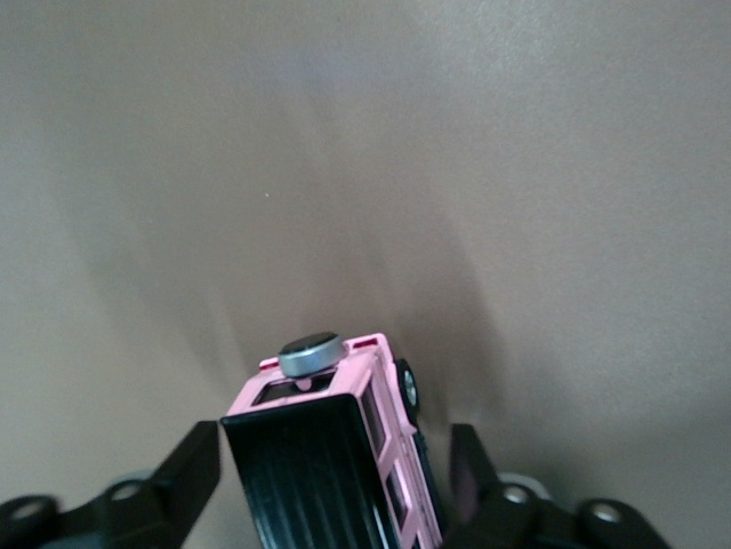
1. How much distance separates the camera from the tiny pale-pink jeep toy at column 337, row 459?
The image puts the tiny pale-pink jeep toy at column 337, row 459 at a depth of 122 millimetres.
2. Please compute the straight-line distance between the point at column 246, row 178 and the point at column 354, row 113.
The direct distance between the point at column 246, row 178 and the point at column 354, row 113 works out to 48 millimetres.
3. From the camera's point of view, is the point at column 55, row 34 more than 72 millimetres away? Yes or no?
yes
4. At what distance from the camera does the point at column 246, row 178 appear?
From where the picture was taken, the point at column 246, row 178 is about 168 millimetres away.
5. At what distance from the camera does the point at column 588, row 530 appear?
The range from the camera to the point at column 588, row 530 is 95 millimetres.
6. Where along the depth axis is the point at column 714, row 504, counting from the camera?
Along the camera's viewing axis, the point at column 714, row 504 is 149 millimetres out.
